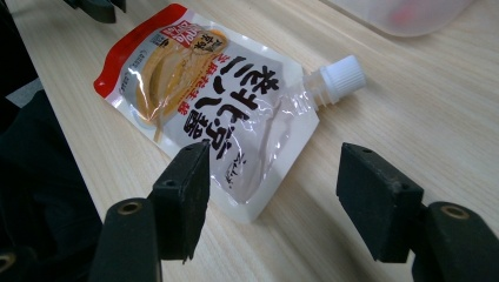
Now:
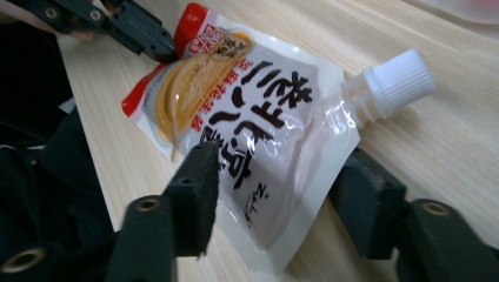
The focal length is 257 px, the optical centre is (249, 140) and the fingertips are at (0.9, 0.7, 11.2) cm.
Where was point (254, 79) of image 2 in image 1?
[232, 70]
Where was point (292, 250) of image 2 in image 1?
[264, 202]
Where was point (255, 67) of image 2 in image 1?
[232, 61]
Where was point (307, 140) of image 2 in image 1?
[276, 118]
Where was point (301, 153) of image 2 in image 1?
[271, 128]
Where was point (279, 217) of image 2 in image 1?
[254, 178]
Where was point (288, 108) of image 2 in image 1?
[261, 94]
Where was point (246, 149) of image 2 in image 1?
[227, 127]
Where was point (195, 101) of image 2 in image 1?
[184, 91]
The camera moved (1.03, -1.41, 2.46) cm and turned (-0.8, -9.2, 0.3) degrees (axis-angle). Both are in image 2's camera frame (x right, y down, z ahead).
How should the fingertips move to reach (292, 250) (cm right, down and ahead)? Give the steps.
Same point in image 1: (264, 202)
Lens distortion: small
Without the rotation = (264, 202) rotated by (0.8, 9.2, -0.3) degrees = (306, 199)
Shift in y = 199 - 250 = -51 px
Pixels from centre = 199 - 140 = 59 px
Depth = (focal length · move down - pixels from centre · move ahead) / shift = (257 · (-1.41) - 59 · 2.46) / (-51) = (-362.37 - 145.14) / (-51) = -507.51 / (-51) = 10.0 cm
Right of the camera = (x - centre x) · depth / focal length = (292 - 249) · 10.0 / 257 = 1.7 cm
Down from the camera = (y - centre y) · depth / focal length = (250 - 140) · 10.0 / 257 = 4.3 cm
From the fingertips = (right, down, depth) - fingertips = (1.7, 4.3, 10.0) - (0.9, 0.7, 11.2) = (0.8, 3.6, -1.2) cm
Between the fingers? no
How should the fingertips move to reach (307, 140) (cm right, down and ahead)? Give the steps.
Same point in image 1: (276, 118)
Lens distortion: small
Without the rotation = (276, 118) rotated by (0.8, 9.2, -0.3) degrees = (319, 113)
Shift in y = 113 - 140 = -27 px
Pixels from centre = 113 - 140 = -27 px
Depth = (focal length · move down - pixels from centre · move ahead) / shift = (257 · (-1.41) - (-27) · 2.46) / (-27) = (-362.37 - (-66.42)) / (-27) = -295.95 / (-27) = 11.0 cm
Right of the camera = (x - centre x) · depth / focal length = (307 - 249) · 11.0 / 257 = 2.5 cm
Down from the camera = (y - centre y) · depth / focal length = (140 - 140) · 11.0 / 257 = 0.0 cm
From the fingertips = (right, down, depth) - fingertips = (2.5, 0.0, 11.0) - (0.9, 0.7, 11.2) = (1.6, -0.7, -0.2) cm
Between the fingers? yes
